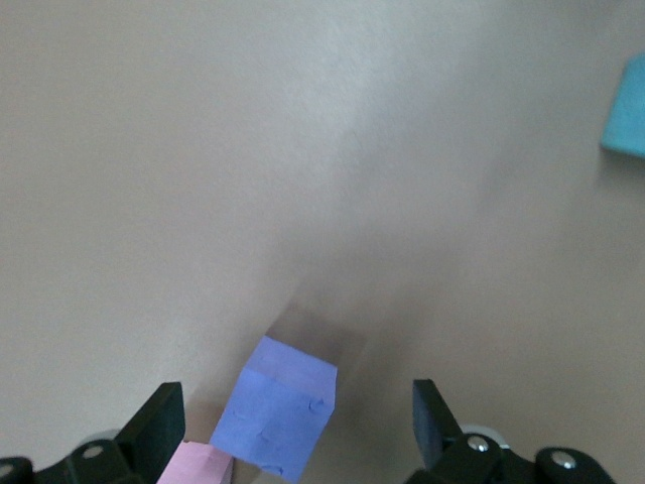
Prompt: I want to know how far the blue block seen at (x=280, y=403) is from the camera. Use a full sentence.
Response: Measured from the camera, the blue block seen at (x=280, y=403) is 9.5 inches away.

Prompt: Tell me the width of the blue block seen at (x=280, y=403) in the real world. Use a full sentence.
Response: The estimated width of the blue block seen at (x=280, y=403) is 2.4 inches.

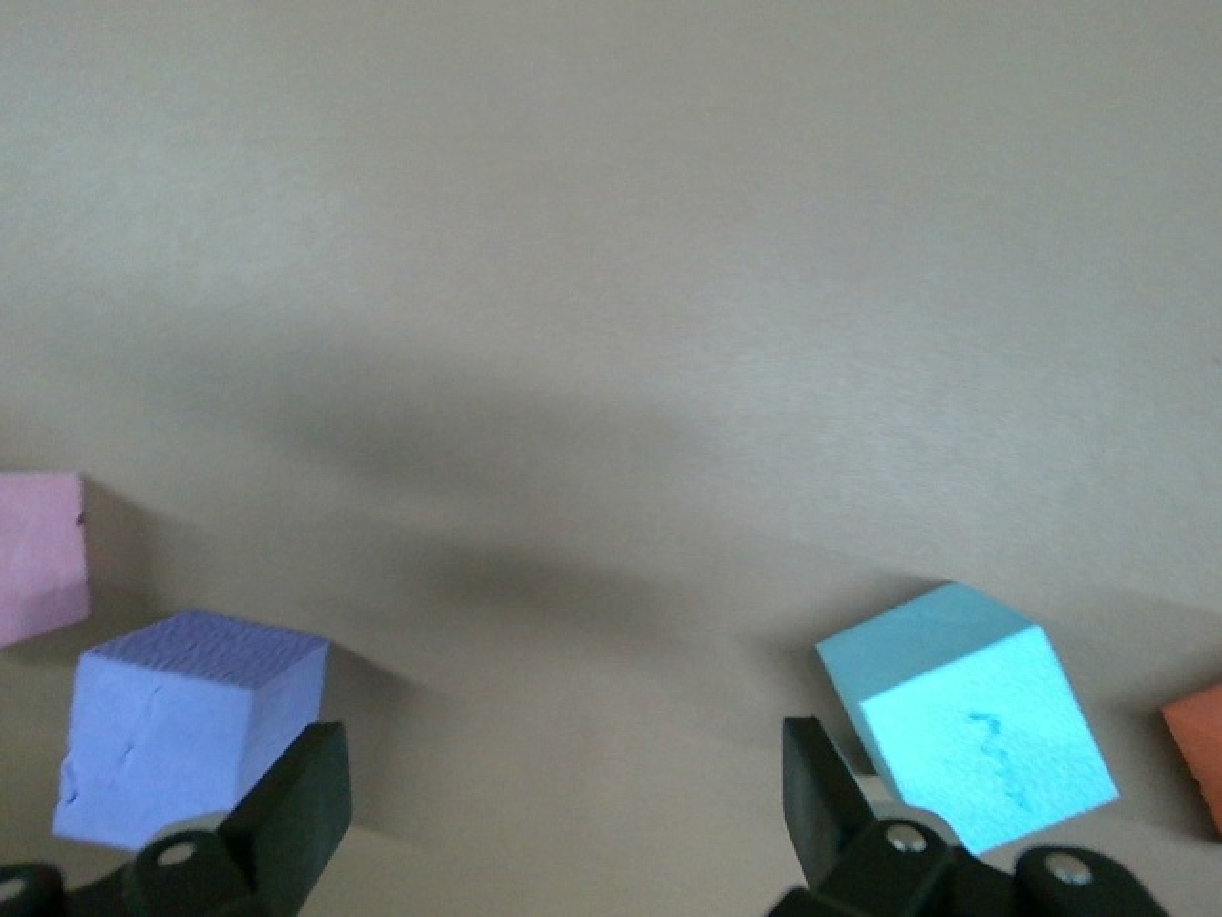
Prompt: I want to know how far the cube seen at (x=951, y=686) is from the camera. Use a full sentence.
Response: Measured from the camera, the cube seen at (x=951, y=686) is 8.7 inches away.

Prompt: Tell me the width of the cube seen at (x=951, y=686) in the real world. Use a full sentence.
Response: The estimated width of the cube seen at (x=951, y=686) is 2.4 inches.

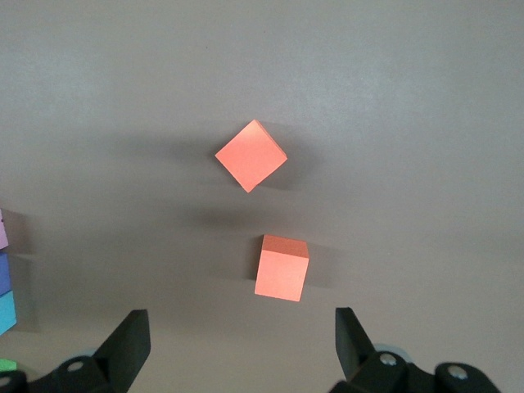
Prompt: I want to know how far the orange cube seen at (x=284, y=257) is from the camera. Use a full sentence.
Response: Measured from the camera, the orange cube seen at (x=284, y=257) is 15.4 inches away.

Prompt: Tell me the width of the orange cube seen at (x=284, y=257) in the real world. Use a full sentence.
Response: The estimated width of the orange cube seen at (x=284, y=257) is 2.3 inches.

